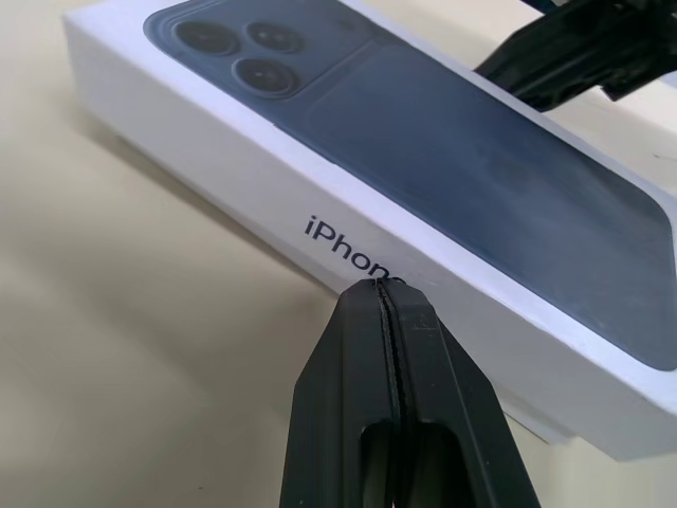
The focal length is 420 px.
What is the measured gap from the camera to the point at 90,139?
135 mm

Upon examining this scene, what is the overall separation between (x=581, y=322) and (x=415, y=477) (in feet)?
0.174

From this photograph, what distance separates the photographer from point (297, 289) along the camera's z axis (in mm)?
123

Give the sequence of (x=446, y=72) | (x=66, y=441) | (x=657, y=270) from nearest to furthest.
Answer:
(x=66, y=441)
(x=657, y=270)
(x=446, y=72)

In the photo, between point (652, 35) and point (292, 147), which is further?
point (652, 35)

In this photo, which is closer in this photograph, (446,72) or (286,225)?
(286,225)

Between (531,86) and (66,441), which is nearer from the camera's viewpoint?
(66,441)

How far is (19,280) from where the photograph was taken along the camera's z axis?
0.103 m

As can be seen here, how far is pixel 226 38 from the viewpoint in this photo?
10.9 cm

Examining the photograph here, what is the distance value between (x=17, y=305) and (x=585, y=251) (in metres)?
0.141

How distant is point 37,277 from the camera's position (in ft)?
0.343

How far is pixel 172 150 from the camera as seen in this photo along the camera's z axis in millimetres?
112

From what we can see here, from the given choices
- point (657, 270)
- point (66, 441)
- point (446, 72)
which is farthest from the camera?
point (446, 72)

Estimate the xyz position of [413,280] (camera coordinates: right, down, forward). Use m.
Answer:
(0.017, 0.006, 0.095)

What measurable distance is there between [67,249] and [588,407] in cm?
13.6

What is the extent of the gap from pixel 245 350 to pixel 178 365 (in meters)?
0.017

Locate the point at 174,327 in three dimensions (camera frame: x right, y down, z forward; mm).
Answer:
(-42, 18, 107)

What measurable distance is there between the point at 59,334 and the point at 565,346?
4.51 inches

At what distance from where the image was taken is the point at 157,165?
13.6 centimetres

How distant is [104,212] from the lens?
0.396 ft

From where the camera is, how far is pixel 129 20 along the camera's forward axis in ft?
0.336

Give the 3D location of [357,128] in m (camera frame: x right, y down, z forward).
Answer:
(0.005, -0.032, 0.103)

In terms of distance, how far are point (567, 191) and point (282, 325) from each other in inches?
3.57
